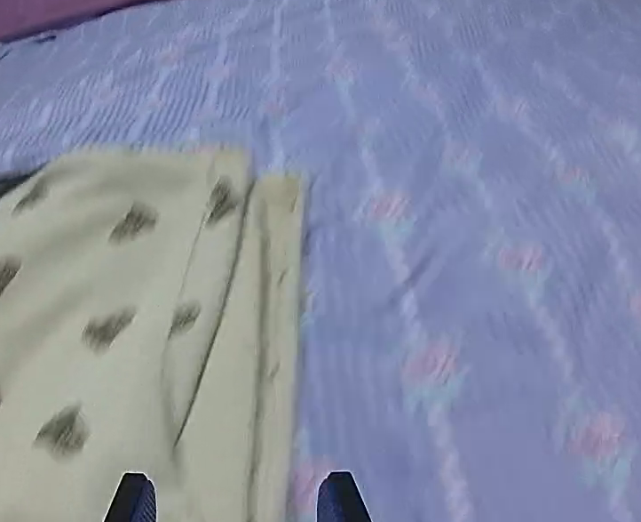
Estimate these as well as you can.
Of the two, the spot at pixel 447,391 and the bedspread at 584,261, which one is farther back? The bedspread at 584,261
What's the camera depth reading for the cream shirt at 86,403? 7.3 inches
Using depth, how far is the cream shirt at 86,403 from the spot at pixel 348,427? 3.8 inches
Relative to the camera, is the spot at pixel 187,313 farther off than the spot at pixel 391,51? No
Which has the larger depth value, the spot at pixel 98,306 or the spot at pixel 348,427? The spot at pixel 98,306
